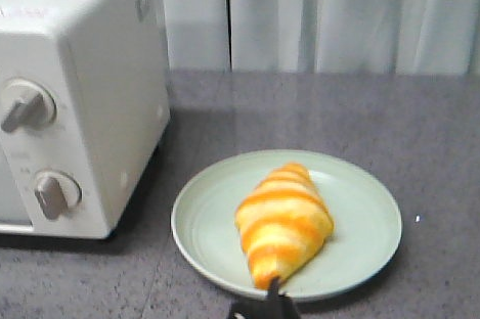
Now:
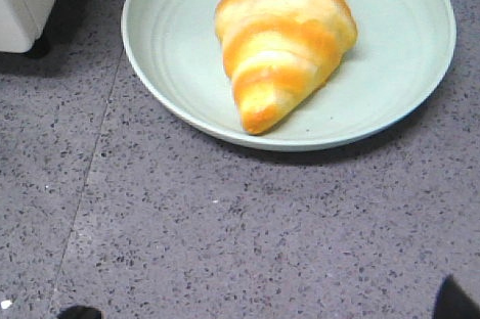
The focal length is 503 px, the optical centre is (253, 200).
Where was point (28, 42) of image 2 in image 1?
[108, 231]
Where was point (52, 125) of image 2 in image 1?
[115, 287]
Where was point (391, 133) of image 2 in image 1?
[363, 292]
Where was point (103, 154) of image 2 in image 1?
[152, 307]
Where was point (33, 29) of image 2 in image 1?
[112, 223]
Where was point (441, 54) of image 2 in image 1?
[393, 237]
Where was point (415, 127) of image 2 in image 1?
[380, 288]
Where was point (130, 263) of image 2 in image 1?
out of view
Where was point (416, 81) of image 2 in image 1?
[377, 255]
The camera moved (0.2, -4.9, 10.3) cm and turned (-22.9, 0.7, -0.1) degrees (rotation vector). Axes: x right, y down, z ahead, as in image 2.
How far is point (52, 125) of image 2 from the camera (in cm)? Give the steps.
In image 1: (115, 287)
Lens distortion: small
With the camera's turn undone = (115, 287) rotated by (22.9, -0.7, 0.1) degrees = (107, 83)
Parallax in x = 107 - 52 = 55 px
Pixels from centre = 107 - 253 = -146 px
Depth = (focal length * move right - pixels from centre * move ahead) / parallax = (503 * 0.2 - (-146) * 10.3) / 55 = (100.6 - (-1503.8)) / 55 = 1604.4 / 55 = 29.2 cm
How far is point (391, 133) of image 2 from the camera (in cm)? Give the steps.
In image 1: (363, 292)
Lens distortion: small
With the camera's turn undone = (363, 292) rotated by (22.9, -0.7, 0.1) degrees = (357, 88)
Parallax in y = 88 - 133 = -45 px
Pixels from centre = 88 - 200 = -112 px
Depth = (focal length * move down - pixels from centre * move ahead) / parallax = (503 * (-4.9) - (-112) * 10.3) / (-45) = (-2464.7 - (-1153.6)) / (-45) = -1311.1 / (-45) = 29.1 cm
